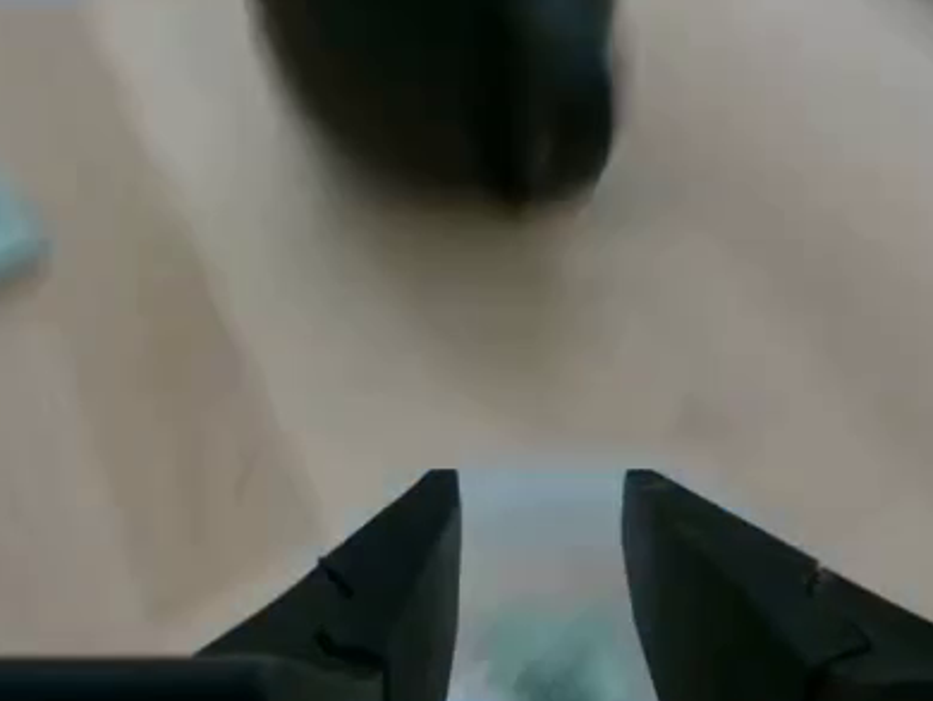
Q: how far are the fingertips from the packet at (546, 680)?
91 mm.
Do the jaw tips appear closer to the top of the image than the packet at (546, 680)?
Yes.
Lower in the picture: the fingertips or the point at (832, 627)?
The point at (832, 627).
